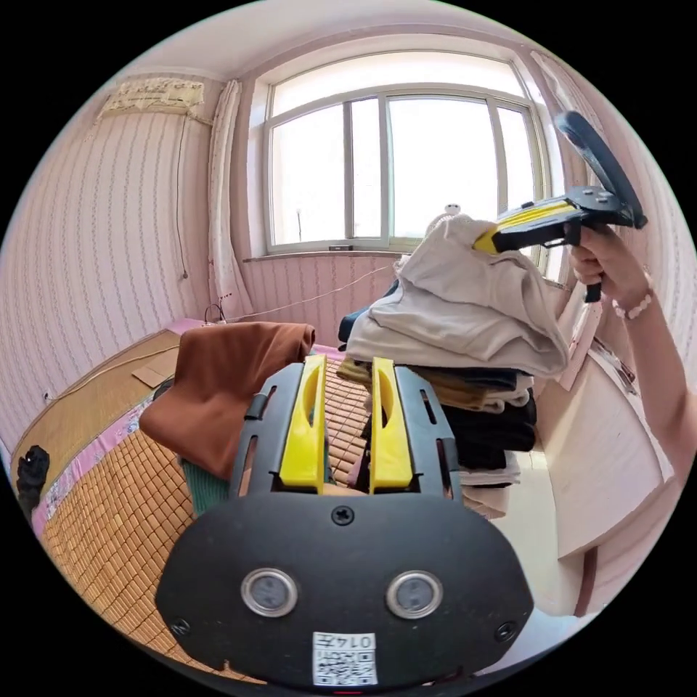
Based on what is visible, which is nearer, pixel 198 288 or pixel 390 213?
pixel 390 213

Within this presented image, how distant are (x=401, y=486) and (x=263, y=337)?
33.2cm

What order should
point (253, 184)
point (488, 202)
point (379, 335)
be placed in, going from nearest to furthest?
point (379, 335) < point (488, 202) < point (253, 184)

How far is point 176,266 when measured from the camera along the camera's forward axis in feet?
4.05

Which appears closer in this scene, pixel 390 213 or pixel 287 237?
pixel 390 213

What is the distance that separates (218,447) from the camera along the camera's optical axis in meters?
0.24

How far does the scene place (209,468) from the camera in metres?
0.22

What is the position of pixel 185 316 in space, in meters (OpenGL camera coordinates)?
(-1.483, 0.349, -1.444)

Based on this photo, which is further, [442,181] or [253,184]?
[253,184]

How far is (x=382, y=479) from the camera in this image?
61 millimetres

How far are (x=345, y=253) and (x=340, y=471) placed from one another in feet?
4.16

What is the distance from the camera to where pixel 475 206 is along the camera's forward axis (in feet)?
3.07

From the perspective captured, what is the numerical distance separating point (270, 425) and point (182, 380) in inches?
15.45

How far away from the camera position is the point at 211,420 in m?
0.27

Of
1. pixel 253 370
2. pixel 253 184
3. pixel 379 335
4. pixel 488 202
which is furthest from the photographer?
pixel 253 184

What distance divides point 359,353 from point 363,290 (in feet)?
3.81

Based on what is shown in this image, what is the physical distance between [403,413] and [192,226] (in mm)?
2130

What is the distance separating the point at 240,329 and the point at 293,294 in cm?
133.8

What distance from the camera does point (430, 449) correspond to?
69mm

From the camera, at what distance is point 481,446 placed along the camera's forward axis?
9.94 inches

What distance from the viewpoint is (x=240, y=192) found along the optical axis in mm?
1251

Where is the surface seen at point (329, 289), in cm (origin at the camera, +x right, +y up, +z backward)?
(-16.1, 48.1, -143.9)

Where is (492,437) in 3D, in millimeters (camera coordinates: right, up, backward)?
(187, -109, -221)
